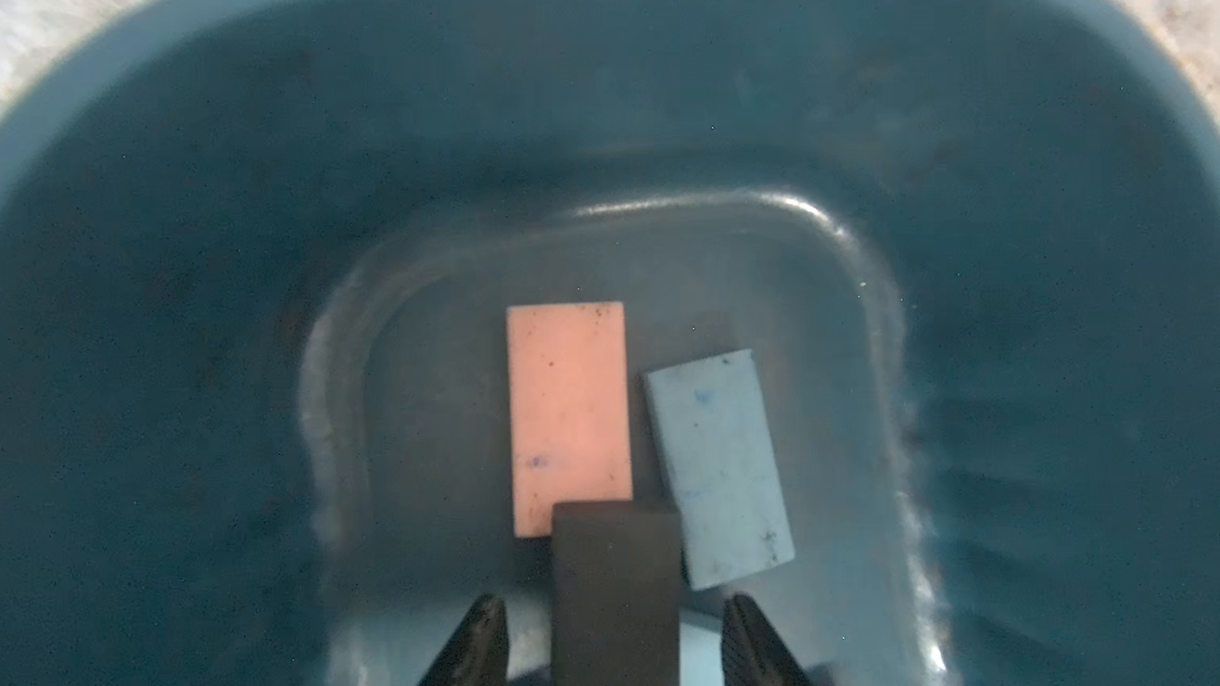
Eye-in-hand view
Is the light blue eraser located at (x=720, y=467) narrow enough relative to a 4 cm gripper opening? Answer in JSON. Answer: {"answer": true}
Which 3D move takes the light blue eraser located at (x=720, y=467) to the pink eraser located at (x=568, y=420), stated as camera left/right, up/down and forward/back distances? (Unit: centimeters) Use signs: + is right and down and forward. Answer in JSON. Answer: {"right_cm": -3.2, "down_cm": -1.0, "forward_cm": -0.5}
